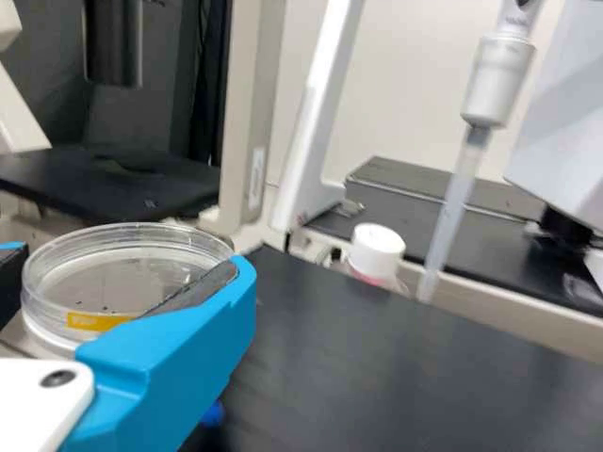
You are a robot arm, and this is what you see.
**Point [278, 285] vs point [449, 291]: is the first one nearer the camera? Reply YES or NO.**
YES

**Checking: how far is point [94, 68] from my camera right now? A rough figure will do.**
The estimated depth of point [94, 68] from the camera is 36 cm.

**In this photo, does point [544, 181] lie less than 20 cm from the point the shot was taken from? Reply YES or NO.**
NO

